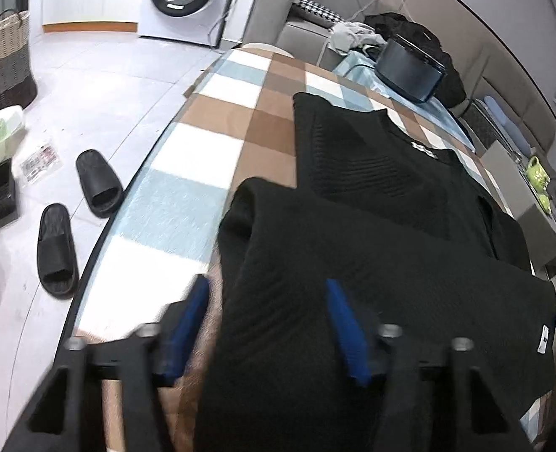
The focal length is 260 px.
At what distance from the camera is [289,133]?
306 millimetres

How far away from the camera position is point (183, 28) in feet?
4.889

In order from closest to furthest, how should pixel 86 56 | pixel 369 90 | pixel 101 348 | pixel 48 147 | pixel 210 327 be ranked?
1. pixel 101 348
2. pixel 210 327
3. pixel 369 90
4. pixel 48 147
5. pixel 86 56

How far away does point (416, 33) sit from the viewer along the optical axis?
1.385 metres

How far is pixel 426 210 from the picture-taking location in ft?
0.932

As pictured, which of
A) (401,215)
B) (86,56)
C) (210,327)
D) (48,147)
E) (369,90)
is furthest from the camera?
(86,56)

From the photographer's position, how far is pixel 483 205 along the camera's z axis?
391mm

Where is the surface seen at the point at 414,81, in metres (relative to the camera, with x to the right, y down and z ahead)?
(0.633, -0.646, 0.919)

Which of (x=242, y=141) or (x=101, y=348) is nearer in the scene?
(x=101, y=348)

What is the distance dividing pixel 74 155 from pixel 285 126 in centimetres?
98.9

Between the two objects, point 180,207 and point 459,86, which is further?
point 459,86

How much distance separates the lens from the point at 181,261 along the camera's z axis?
17.7 cm

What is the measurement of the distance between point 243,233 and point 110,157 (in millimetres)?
972

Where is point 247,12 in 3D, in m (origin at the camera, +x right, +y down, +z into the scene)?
(-0.206, -1.596, 1.438)

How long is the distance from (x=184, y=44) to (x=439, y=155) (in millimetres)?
2066

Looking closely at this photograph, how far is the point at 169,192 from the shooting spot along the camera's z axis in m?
0.204

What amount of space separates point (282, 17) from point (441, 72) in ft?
3.533

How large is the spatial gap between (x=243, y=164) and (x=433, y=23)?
2.561m

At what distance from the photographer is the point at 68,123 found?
33.87 inches

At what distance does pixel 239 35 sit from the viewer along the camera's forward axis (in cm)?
160.4

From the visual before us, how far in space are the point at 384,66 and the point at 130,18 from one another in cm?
220.5

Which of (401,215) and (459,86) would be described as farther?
(459,86)

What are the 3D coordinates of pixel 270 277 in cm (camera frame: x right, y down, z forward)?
(-0.4, 2.9, 14.5)
